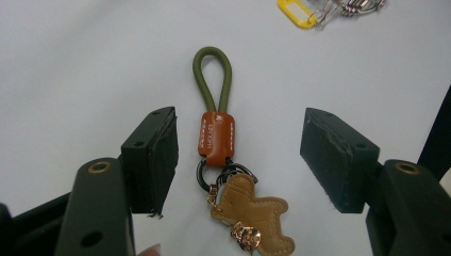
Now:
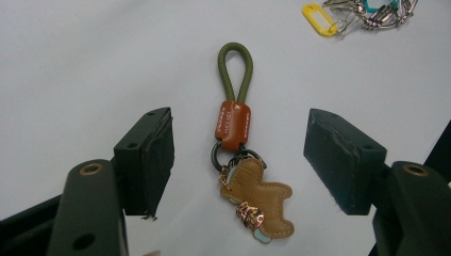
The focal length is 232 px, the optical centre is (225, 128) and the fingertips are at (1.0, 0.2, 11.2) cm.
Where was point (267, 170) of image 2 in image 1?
[259, 183]
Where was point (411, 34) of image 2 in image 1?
[392, 17]
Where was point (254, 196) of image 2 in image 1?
[248, 215]
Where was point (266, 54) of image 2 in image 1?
[244, 55]
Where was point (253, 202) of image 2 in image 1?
[248, 221]
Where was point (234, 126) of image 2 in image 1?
[218, 139]
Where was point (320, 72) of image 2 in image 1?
[304, 67]
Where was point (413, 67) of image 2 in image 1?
[398, 52]
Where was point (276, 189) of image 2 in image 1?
[270, 204]
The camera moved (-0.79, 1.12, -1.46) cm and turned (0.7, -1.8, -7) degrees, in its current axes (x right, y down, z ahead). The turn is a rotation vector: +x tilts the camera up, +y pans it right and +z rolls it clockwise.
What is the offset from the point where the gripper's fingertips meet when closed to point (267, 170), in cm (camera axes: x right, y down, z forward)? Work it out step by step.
In image 1: (259, 183)
Lens distortion: small
Corrected for the turn = (259, 183) rotated by (-0.7, 1.8, 7) degrees = (259, 190)
Parallax in y = 190 - 170 = 20 px
Pixels from centre = 190 - 128 = 62 px
Depth = (focal length · move down - pixels from centre · move ahead) / parallax = (232 · 1.12 - 62 · (-1.46)) / 20 = (259.84 - (-90.52)) / 20 = 350.36 / 20 = 17.5 cm
Right of the camera = (x - centre x) · depth / focal length = (267 - 225) · 17.5 / 232 = 3.2 cm
Down from the camera = (y - centre y) · depth / focal length = (170 - 128) · 17.5 / 232 = 3.2 cm
Offset = (right, down, depth) - fingertips = (3.2, 3.2, 17.5) - (1.0, 0.2, 11.2) = (2.2, 3.0, 6.3) cm
Between the fingers? no
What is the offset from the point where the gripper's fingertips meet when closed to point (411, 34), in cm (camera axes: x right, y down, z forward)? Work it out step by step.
In image 1: (392, 17)
Lens distortion: small
Corrected for the turn = (392, 17) rotated by (-0.7, 1.8, 7) degrees = (415, 40)
Parallax in y = 40 - 34 = 6 px, too small to triangulate
Depth ≈ 24.9 cm
Right of the camera ≈ 20.2 cm
Down from the camera ≈ -10.2 cm
Offset = (right, down, depth) - fingertips = (20.2, -10.2, 24.9) - (1.0, 0.2, 11.2) = (19.2, -10.4, 13.7) cm
Between the fingers? no
